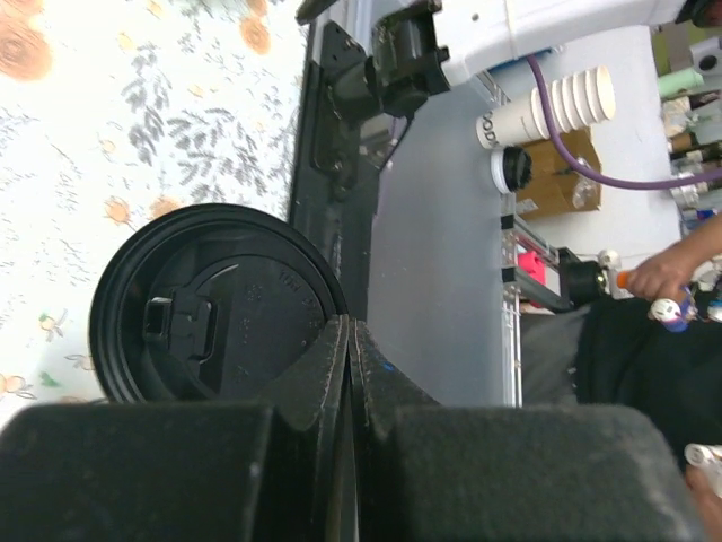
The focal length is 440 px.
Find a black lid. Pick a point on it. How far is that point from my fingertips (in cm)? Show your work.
Where the fingertips would meet: pixel (348, 328), depth ≈ 14.9 cm
Black lid: pixel (214, 298), depth ≈ 16.3 cm
Ahead = object depth - fingertip depth = 16.3 - 14.9 = 1.4 cm
Right of the fingertips ≈ -4.9 cm
Down from the fingertips ≈ -0.9 cm
Distance = √(ahead² + right² + down²) = √(1.4² + (-4.9)² + (-0.9)²) = 5.2 cm
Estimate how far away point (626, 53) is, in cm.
228.7
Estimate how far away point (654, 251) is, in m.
1.951
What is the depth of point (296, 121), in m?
0.471
